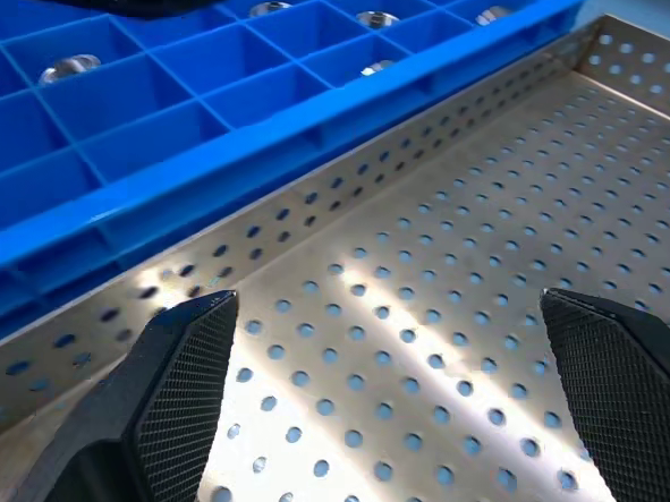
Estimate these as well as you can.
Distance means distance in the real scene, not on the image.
the spot at column 5, row 425 / the spot at column 392, row 331 distance - 16.7 cm
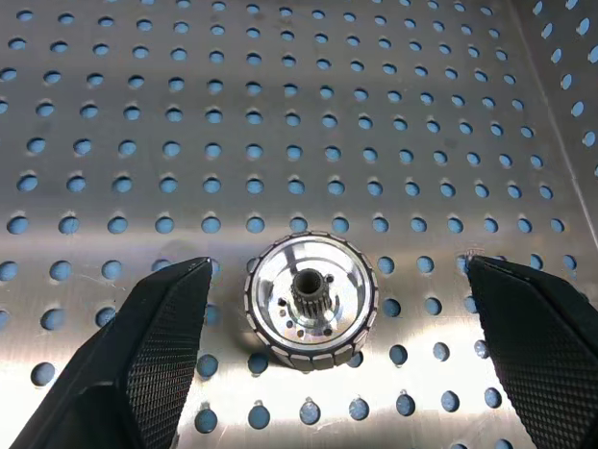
the spot at column 376, row 87 / the spot at column 244, row 137 distance - 8.2 cm
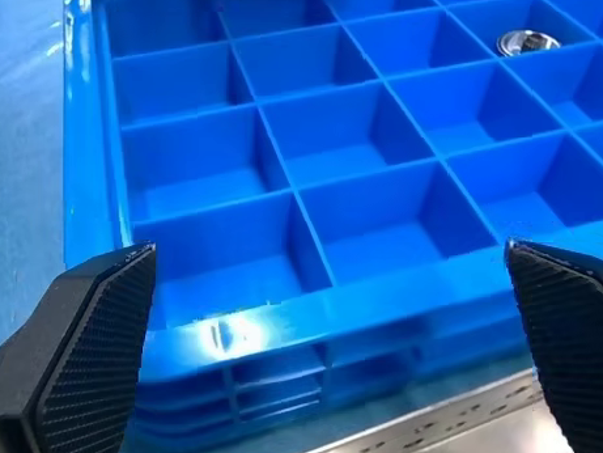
the spot at column 373, row 92 / the spot at column 236, row 3 distance - 9.5 cm
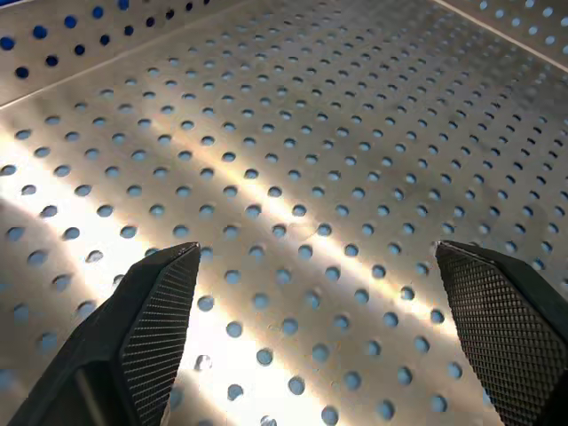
the spot at column 336, row 410 / the spot at column 358, row 358 distance - 2.5 cm
